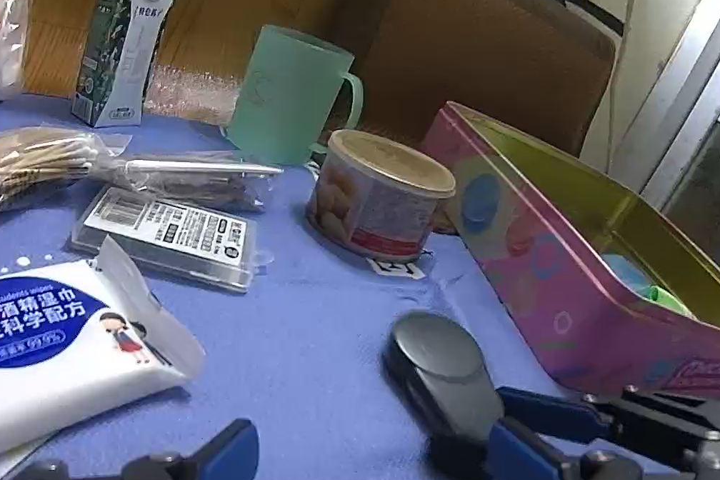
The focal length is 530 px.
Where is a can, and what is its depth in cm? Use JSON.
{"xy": [376, 199], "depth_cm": 30.2}
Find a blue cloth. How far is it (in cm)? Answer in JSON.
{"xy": [312, 328], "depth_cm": 24.1}
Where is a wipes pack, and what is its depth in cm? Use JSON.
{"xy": [33, 351], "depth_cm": 14.5}
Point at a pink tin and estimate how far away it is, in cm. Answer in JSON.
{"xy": [591, 271], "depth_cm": 28.1}
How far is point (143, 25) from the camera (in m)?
0.31
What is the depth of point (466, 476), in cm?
20.2
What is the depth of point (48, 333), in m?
0.15
